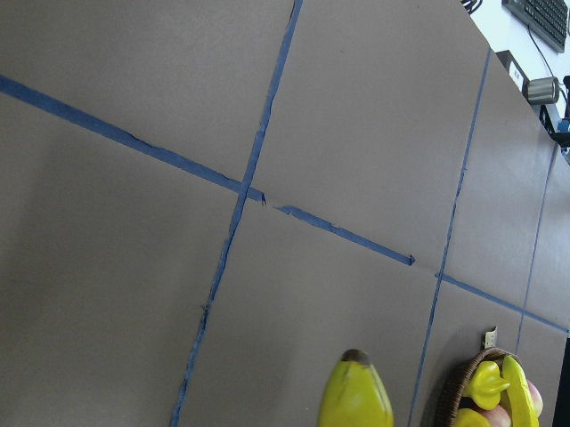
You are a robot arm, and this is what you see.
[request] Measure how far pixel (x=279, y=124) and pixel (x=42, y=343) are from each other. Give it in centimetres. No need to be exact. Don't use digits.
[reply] Twenty-six centimetres
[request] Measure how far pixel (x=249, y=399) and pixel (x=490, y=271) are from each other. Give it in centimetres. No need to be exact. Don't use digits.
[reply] Fifty-five centimetres
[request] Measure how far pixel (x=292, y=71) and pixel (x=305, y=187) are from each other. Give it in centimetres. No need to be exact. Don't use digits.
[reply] Eleven centimetres
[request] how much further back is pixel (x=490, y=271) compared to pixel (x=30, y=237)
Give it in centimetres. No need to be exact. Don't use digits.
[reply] Forty-nine centimetres
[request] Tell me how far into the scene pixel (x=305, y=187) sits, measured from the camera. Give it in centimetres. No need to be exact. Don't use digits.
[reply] Forty-three centimetres
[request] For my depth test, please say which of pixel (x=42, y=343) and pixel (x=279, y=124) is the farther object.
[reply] Pixel (x=279, y=124)
